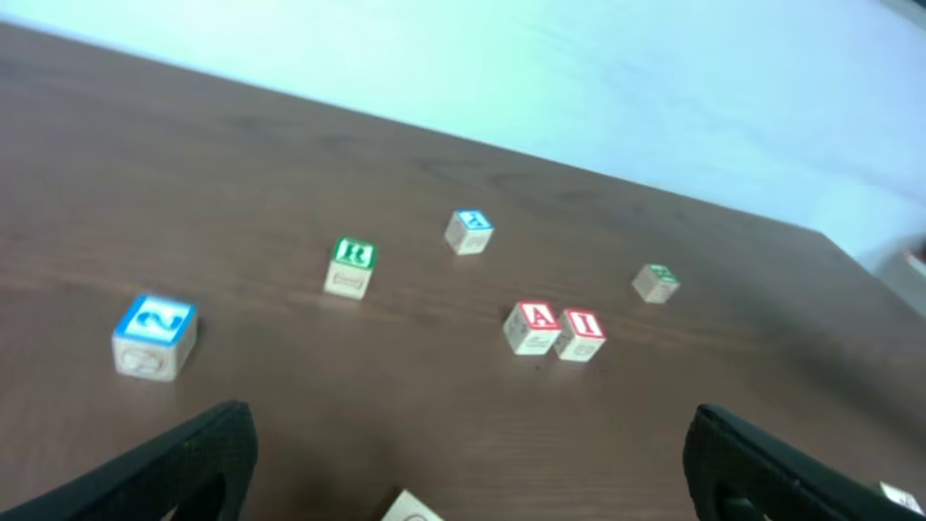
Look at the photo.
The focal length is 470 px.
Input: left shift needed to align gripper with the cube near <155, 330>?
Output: yes
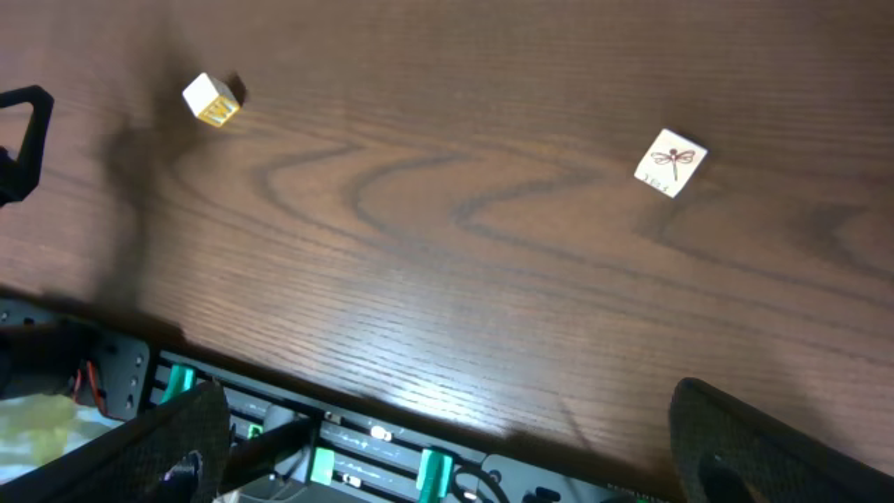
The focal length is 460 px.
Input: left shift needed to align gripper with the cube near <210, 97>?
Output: yes
